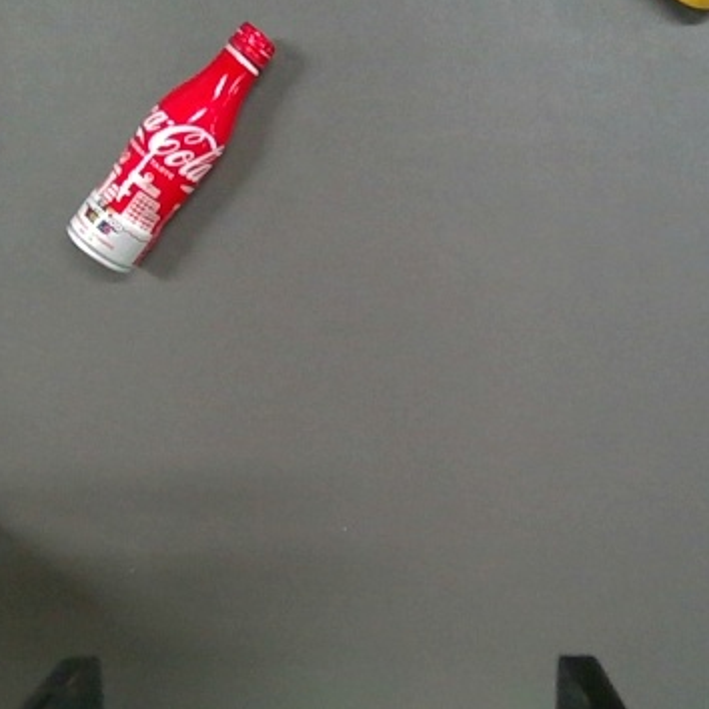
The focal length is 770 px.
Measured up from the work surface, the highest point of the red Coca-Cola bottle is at 5cm.
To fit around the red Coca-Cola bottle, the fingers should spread 5cm.
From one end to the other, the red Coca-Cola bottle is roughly 19cm.
